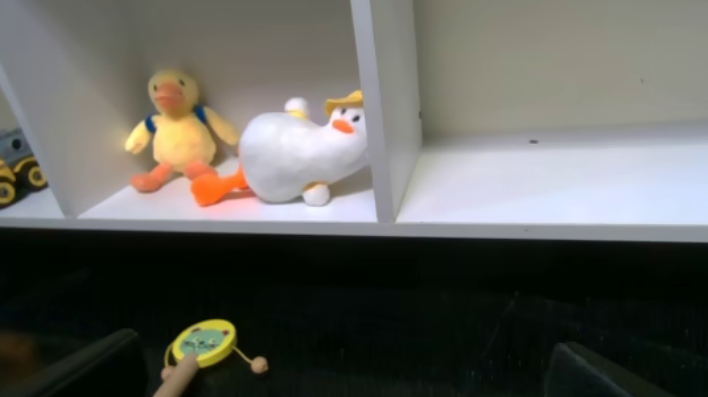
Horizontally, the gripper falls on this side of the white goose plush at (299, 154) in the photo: right
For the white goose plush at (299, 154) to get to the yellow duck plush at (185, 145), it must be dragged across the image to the left.
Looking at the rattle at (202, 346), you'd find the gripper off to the right in this shot.
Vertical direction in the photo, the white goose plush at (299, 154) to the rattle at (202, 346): down.
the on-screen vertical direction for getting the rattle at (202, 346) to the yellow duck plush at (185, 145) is up
